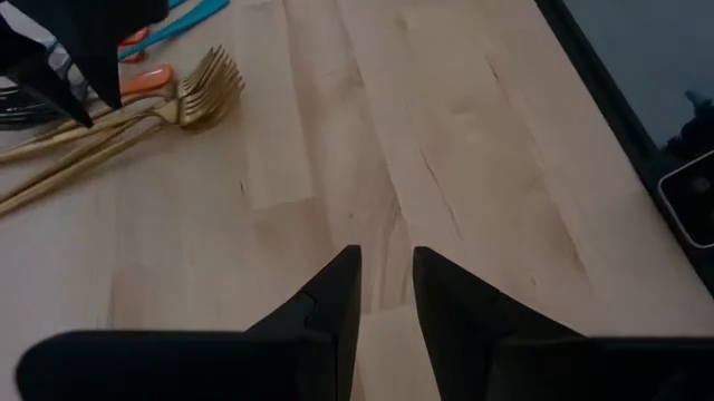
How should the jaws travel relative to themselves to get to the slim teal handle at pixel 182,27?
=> left: 6.2 inches / up: 3.6 inches / forward: 9.2 inches
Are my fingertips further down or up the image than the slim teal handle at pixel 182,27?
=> down
